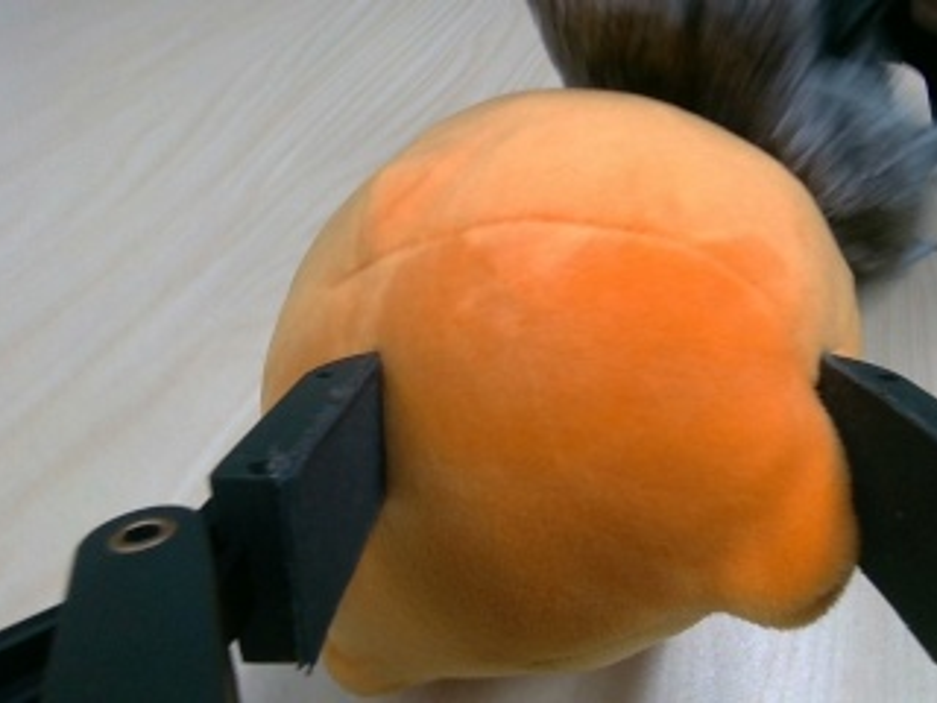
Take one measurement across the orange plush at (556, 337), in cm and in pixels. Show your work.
Physical size ~ 8.3 cm
Edge pixels: (508, 97), (621, 654)
Size in pixels = sqrt((621 - 508)**2 + (654 - 97)**2) = 568 px
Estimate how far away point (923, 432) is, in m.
0.072
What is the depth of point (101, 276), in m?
0.240
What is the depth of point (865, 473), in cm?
8.2
